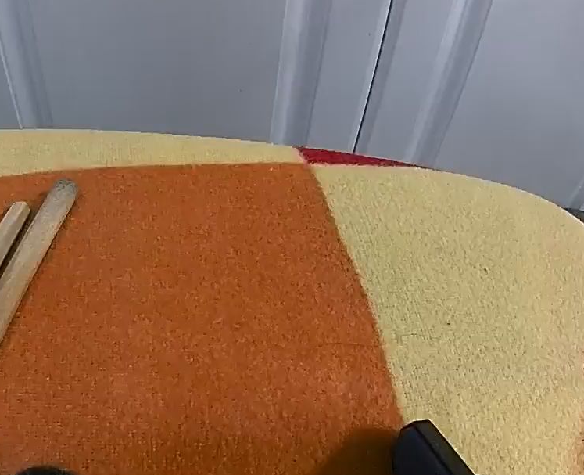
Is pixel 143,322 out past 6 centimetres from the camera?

yes

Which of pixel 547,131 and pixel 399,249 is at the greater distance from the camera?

pixel 547,131

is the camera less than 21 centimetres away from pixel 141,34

no

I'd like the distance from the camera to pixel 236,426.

10.9 centimetres

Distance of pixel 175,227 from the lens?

14.7 centimetres

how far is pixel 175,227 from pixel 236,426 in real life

6.6 centimetres

